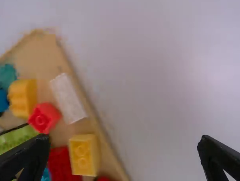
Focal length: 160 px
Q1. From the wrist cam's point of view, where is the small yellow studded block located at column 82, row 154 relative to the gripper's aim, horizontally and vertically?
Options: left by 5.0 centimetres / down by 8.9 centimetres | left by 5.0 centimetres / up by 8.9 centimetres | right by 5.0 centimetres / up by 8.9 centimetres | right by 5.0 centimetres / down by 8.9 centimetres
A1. left by 5.0 centimetres / down by 8.9 centimetres

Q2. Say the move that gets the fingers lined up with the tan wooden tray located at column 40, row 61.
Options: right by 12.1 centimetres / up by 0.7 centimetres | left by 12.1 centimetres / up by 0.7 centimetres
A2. left by 12.1 centimetres / up by 0.7 centimetres

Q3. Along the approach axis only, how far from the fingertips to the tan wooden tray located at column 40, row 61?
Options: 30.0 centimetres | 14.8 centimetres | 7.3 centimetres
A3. 14.8 centimetres

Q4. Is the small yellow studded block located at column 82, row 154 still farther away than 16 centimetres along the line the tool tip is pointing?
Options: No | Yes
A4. No

